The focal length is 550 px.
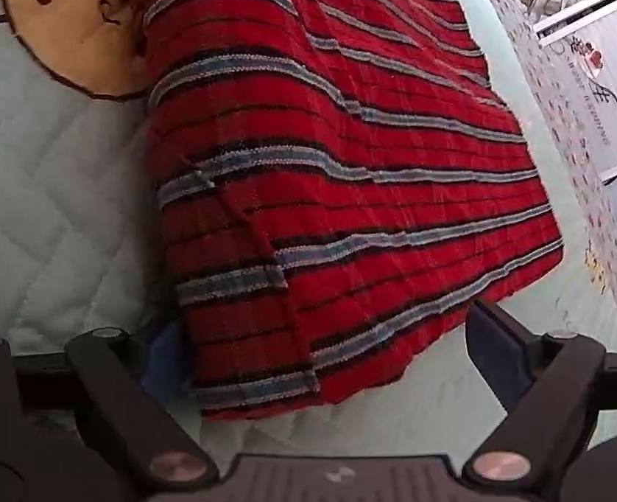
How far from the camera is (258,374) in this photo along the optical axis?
14.0cm

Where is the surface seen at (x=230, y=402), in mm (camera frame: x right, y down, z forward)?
(-21, 40, 140)

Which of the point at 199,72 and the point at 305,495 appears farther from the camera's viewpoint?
the point at 199,72

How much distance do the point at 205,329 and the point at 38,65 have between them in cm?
9.6

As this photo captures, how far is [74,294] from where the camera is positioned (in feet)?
0.456

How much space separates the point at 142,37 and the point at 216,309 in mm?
105

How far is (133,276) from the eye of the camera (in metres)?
0.157

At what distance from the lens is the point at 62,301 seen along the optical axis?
0.135m

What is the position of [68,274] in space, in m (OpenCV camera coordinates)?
(-0.066, 0.008, 0.140)

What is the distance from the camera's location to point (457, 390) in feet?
0.949

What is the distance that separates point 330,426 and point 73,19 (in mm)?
173

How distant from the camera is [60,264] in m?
0.138

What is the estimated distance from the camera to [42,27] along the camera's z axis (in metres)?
0.152

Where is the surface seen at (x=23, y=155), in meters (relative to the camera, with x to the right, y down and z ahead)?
(-0.081, -0.025, 0.138)

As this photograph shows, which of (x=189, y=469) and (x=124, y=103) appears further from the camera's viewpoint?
(x=124, y=103)

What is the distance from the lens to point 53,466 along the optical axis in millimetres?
58

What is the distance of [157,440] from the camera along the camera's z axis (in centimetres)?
6.8

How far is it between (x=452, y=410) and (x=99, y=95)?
9.04 inches

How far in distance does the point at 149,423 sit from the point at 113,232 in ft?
0.315

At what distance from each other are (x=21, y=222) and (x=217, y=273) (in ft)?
0.182
